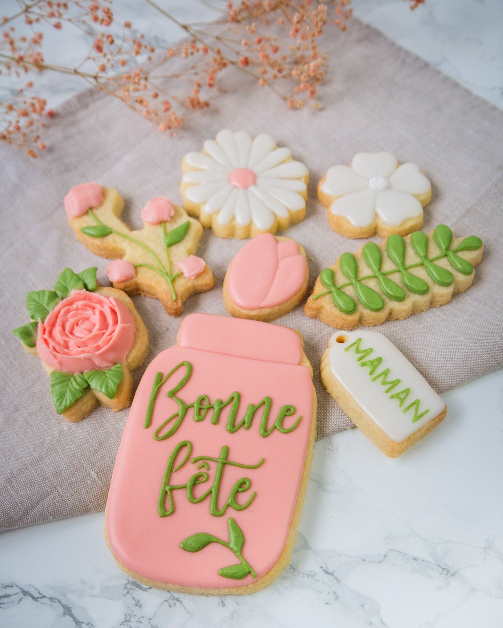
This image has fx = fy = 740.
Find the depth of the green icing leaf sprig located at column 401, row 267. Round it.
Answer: Roughly 0.34 meters.
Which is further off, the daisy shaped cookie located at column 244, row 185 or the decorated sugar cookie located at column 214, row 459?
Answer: The daisy shaped cookie.
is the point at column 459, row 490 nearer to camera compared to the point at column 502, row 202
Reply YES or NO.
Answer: YES.
